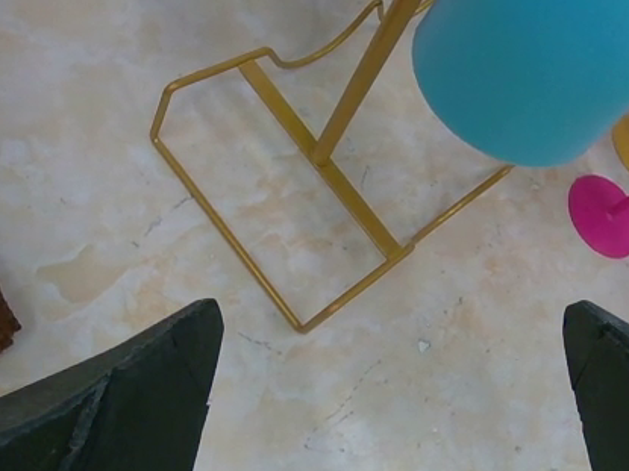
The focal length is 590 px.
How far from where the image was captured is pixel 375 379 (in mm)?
353

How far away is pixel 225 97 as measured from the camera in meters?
0.40

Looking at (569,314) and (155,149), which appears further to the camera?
(155,149)

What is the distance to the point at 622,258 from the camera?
452 millimetres

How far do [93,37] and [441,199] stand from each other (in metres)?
0.25

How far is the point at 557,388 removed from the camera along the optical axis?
1.271 ft

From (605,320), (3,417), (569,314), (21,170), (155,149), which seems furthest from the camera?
(155,149)

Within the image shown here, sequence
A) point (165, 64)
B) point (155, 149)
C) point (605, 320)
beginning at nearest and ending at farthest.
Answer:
point (605, 320)
point (155, 149)
point (165, 64)

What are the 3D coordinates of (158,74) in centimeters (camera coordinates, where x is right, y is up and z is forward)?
(-9.8, 10.2, 39.0)

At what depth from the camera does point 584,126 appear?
19.1 cm

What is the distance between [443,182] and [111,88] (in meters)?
0.23

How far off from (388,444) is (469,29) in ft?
0.80

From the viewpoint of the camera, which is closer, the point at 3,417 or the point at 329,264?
the point at 3,417

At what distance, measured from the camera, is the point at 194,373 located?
136mm

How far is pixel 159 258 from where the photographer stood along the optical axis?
344 mm

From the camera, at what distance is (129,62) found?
1.269ft

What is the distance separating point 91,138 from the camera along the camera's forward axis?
0.36 meters

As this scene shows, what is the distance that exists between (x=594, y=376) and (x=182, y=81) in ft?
0.91

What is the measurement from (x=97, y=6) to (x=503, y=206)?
308 mm

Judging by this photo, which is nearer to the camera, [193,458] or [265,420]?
[193,458]

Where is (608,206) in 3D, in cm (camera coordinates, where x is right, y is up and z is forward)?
(24.4, 2.4, 46.5)

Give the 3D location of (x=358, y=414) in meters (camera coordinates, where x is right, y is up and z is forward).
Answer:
(0.026, -0.104, 0.342)

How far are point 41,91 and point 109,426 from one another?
1.031 feet
